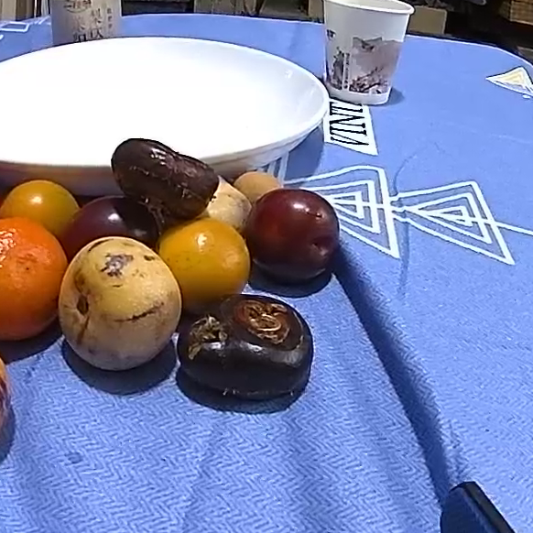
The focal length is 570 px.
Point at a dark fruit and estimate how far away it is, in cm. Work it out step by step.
Pixel: (292, 233)
Endpoints: (292, 189), (292, 281)
Size in pixels = 281 − 189 = 92 px
True size ≈ 3.9 cm
Depth = focal length × true size / size in pixels = 570 × 3.9 / 92 = 24.2 cm
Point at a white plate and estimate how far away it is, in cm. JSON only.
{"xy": [48, 113], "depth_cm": 36.8}
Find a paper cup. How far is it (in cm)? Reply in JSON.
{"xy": [363, 26], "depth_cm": 36.8}
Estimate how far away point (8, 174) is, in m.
0.255
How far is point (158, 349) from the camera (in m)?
0.192
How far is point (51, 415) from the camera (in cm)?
18.6
